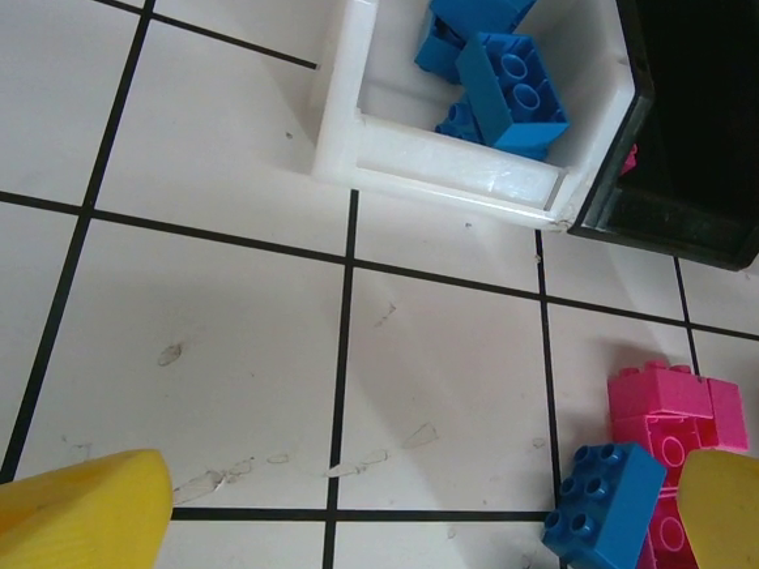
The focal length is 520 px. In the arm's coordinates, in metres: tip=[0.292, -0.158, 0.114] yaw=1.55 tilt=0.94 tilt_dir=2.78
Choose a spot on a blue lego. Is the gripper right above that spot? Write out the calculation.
Blue lego: at (474, 3)
Where the gripper would land: (295, 491)
Error right in the picture ≈ 0.052 m
Error up in the picture ≈ 0.213 m
Picture right, in the arm's axes = (cos(yaw), sin(yaw)) = (cos(1.55), sin(1.55)) = (0.021, 1.000)
Picture up, in the arm's axes = (-sin(yaw), cos(yaw)) = (-1.000, 0.021)
Move = error right × picture right + error up × picture up = 0.052 × (0.021, 1.000) + 0.213 × (-1.000, 0.021) = (-0.212, 0.056) m
Goal = tip + move = (0.292, -0.158) + (-0.212, 0.056) = (0.080, -0.102) m
Length of the move = √((-0.212)² + 0.056²) = 0.219 m
Lined up (within 0.02 m)? 0.219 ≥ 0.02, so no
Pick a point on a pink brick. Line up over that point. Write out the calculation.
Pink brick: at (660, 389)
Where the gripper would land: (295, 491)
Error right in the picture ≈ 0.149 m
Error up in the picture ≈ 0.043 m
Picture right, in the arm's axes = (cos(yaw), sin(yaw)) = (cos(1.55), sin(1.55)) = (0.021, 1.000)
Picture up, in the arm's axes = (-sin(yaw), cos(yaw)) = (-1.000, 0.021)
Move = error right × picture right + error up × picture up = 0.149 × (0.021, 1.000) + 0.043 × (-1.000, 0.021) = (-0.040, 0.150) m
Goal = tip + move = (0.292, -0.158) + (-0.040, 0.150) = (0.252, -0.008) m
Length of the move = √((-0.040)² + 0.150²) = 0.155 m
Lined up already (within 0.02 m)? 0.155 ≥ 0.02, so no
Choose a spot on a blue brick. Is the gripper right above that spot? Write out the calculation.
Blue brick: at (596, 531)
Where the gripper would land: (295, 491)
Error right in the picture ≈ 0.106 m
Error up in the picture ≈ -0.014 m
Picture right, in the arm's axes = (cos(yaw), sin(yaw)) = (cos(1.55), sin(1.55)) = (0.021, 1.000)
Picture up, in the arm's axes = (-sin(yaw), cos(yaw)) = (-1.000, 0.021)
Move = error right × picture right + error up × picture up = 0.106 × (0.021, 1.000) + (-0.014) × (-1.000, 0.021) = (0.016, 0.106) m
Goal = tip + move = (0.292, -0.158) + (0.016, 0.106) = (0.308, -0.052) m
Length of the move = √(0.016² + 0.106²) = 0.107 m
Lined up (within 0.02 m)? 0.107 ≥ 0.02, so no
